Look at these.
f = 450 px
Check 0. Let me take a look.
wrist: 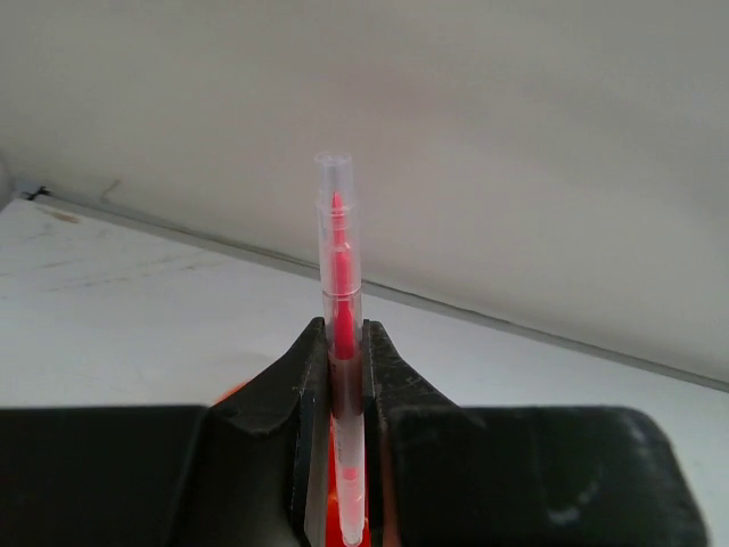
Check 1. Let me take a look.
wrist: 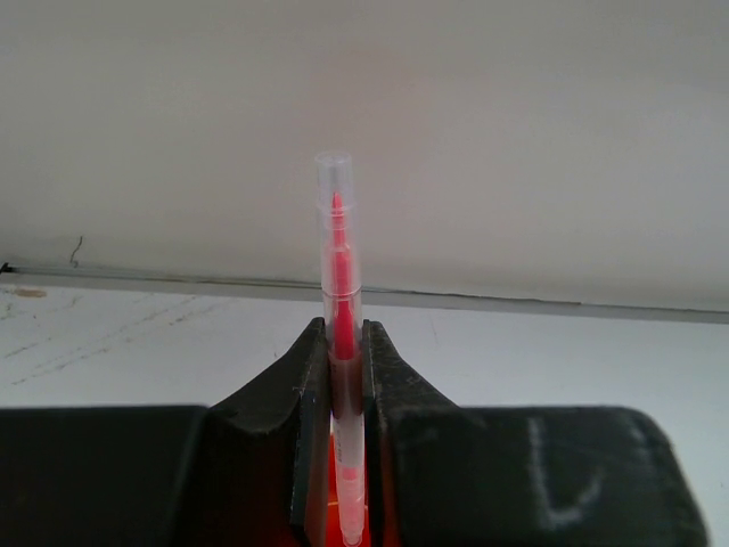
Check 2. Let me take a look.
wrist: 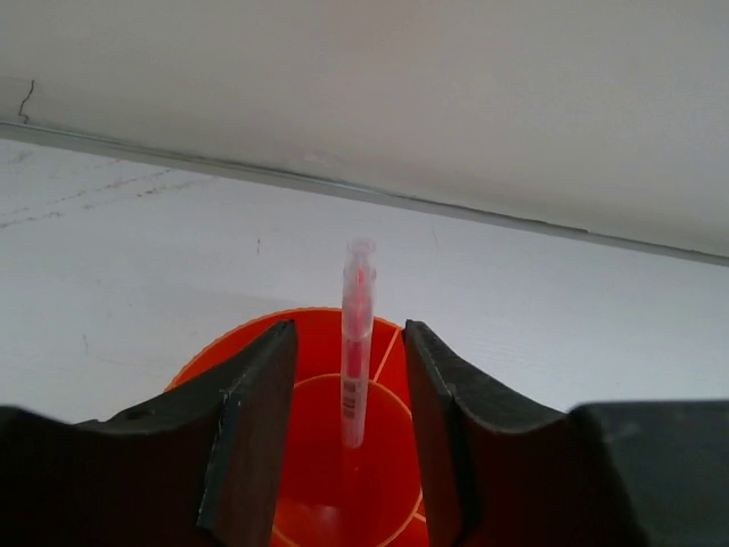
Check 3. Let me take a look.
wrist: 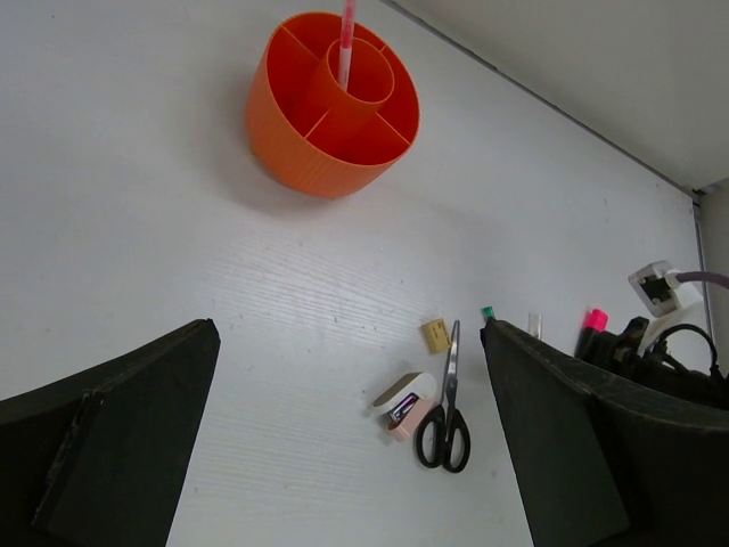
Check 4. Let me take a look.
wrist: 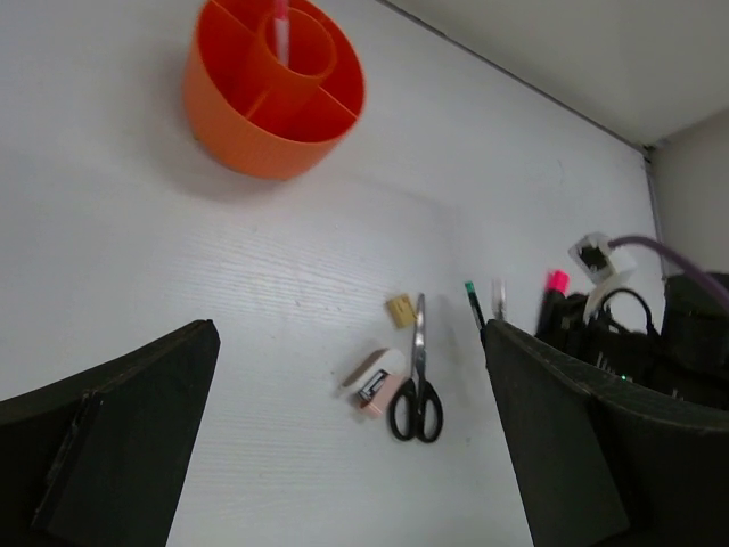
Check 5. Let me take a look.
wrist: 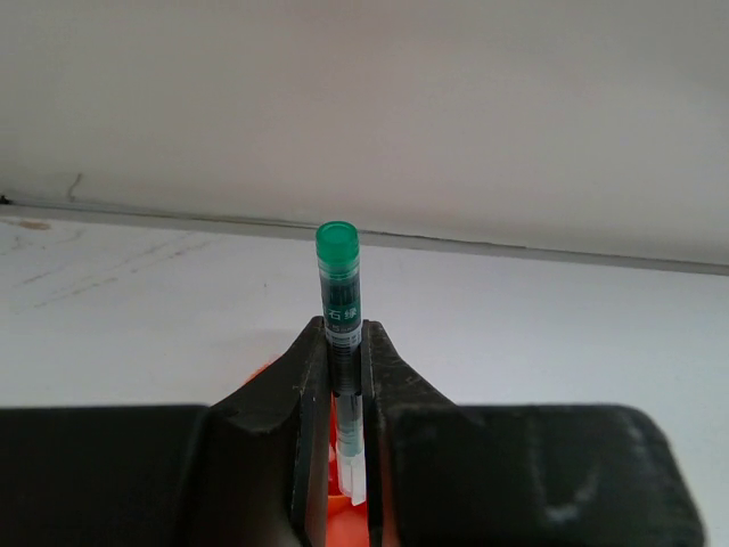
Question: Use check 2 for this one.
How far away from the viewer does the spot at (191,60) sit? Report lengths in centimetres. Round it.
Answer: 33 cm

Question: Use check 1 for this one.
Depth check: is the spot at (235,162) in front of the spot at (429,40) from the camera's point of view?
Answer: No

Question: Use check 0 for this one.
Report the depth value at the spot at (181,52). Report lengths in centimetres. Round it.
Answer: 37 cm

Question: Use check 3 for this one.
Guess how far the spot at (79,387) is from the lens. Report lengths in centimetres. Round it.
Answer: 9 cm

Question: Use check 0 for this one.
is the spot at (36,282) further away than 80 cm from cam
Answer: No

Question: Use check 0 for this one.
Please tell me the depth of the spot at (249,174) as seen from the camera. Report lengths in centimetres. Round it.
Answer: 46 cm

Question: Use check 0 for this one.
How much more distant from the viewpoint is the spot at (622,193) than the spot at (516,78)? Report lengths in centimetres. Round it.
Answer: 7 cm

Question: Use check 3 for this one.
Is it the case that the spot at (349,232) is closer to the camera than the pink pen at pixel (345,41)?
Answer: No

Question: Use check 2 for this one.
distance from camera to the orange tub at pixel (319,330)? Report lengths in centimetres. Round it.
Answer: 21 cm

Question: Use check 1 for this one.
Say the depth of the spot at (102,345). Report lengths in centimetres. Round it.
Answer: 38 cm

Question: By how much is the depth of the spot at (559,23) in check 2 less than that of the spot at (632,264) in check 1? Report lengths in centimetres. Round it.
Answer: 15 cm

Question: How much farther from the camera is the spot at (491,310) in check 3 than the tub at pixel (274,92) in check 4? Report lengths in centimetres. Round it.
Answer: 17 cm

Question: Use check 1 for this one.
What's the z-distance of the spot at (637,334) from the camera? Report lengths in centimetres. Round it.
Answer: 44 cm

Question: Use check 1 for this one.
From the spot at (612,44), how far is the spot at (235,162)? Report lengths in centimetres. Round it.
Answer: 28 cm

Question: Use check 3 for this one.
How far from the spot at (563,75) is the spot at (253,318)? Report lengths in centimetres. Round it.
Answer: 59 cm

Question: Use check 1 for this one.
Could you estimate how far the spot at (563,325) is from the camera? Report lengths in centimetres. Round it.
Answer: 44 cm

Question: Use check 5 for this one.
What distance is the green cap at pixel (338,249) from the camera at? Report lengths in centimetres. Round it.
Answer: 9 cm

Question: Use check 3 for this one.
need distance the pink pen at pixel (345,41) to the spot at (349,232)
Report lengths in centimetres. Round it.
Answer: 18 cm

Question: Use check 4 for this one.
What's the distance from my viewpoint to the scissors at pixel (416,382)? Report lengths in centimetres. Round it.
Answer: 46 cm

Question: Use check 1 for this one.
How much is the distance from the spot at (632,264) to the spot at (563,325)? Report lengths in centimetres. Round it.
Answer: 9 cm

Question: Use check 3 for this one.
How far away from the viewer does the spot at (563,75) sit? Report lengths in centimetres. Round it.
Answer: 66 cm

